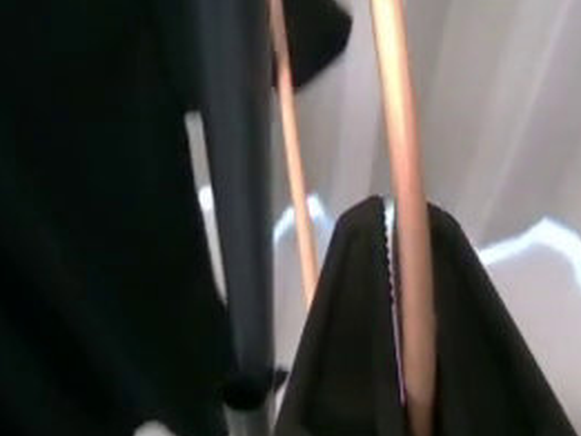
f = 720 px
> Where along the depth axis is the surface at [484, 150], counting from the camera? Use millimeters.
It's roughly 1048 millimeters from the lens.
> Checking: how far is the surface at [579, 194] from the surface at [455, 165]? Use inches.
About 8.4 inches, straight-line.
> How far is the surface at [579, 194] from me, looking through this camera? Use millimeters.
1120 millimeters or so.
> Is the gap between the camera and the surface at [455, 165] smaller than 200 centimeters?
Yes.
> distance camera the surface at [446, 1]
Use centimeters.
I'd estimate 84.4 centimeters.
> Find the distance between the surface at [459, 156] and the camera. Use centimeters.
Looks like 107.4 centimeters.
